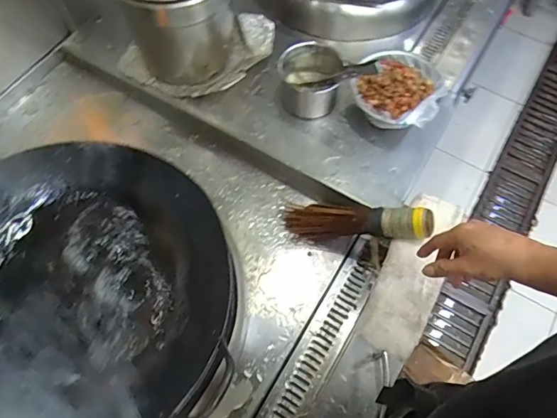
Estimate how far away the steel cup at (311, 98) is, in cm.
88.1
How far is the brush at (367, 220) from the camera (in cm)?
78.7
